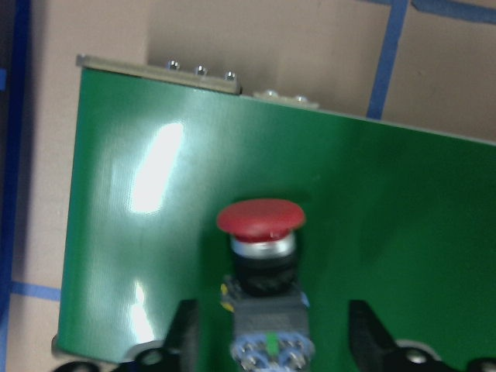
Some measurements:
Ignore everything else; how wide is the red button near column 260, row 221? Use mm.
~21 mm.
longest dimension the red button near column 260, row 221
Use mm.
~43 mm.
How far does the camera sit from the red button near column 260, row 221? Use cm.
~16.6 cm.
